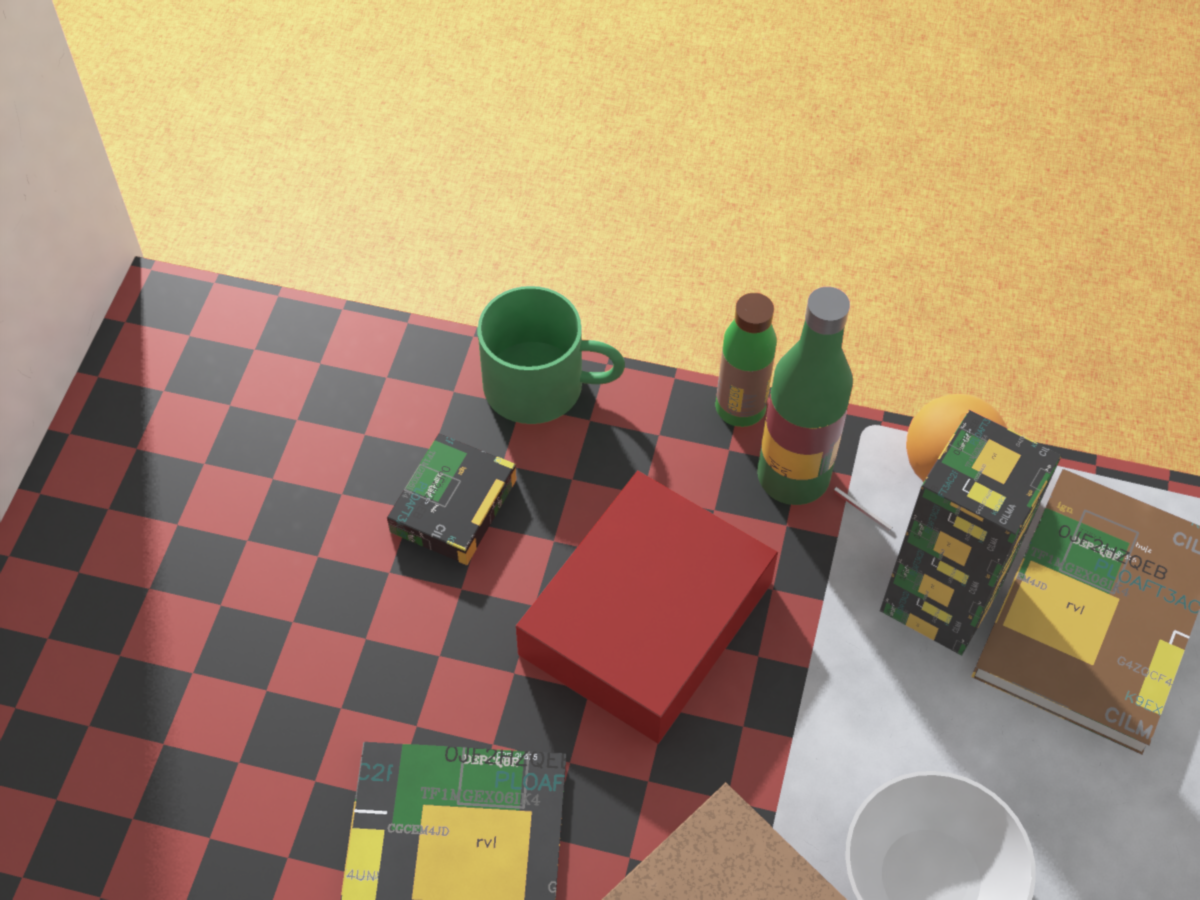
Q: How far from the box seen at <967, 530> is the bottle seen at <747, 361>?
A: 0.25m
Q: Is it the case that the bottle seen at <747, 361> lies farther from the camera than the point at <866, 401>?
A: nope
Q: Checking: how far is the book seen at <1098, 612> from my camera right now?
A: 1.28m
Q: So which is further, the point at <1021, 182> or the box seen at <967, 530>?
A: the point at <1021, 182>
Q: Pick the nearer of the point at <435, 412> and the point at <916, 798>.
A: the point at <916, 798>
